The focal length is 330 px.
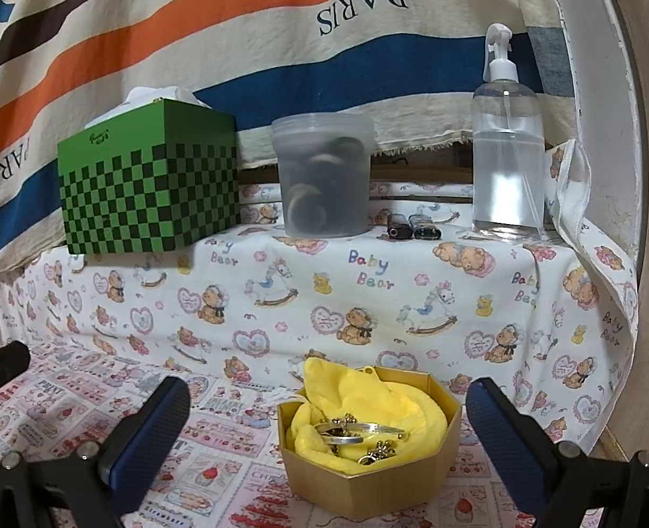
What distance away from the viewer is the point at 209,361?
0.311 m

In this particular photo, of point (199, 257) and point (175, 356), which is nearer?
point (199, 257)

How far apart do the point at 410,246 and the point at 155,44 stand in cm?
40.0

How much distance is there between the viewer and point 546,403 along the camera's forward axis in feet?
0.793

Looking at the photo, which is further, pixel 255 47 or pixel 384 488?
pixel 255 47

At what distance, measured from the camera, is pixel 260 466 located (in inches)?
7.80

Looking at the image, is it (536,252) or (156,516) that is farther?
(536,252)

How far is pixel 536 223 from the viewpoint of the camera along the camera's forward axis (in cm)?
25.0

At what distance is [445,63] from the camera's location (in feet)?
0.865

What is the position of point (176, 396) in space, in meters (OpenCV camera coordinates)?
(-0.046, 0.040, 0.088)

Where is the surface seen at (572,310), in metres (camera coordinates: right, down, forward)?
(0.211, 0.036, 0.217)

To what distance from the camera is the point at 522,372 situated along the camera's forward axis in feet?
0.752

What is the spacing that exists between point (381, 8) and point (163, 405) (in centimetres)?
34.4

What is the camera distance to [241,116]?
1.120ft

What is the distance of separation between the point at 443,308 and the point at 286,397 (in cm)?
16.1

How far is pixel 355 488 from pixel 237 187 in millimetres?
333

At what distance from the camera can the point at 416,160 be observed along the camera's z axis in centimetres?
40.7

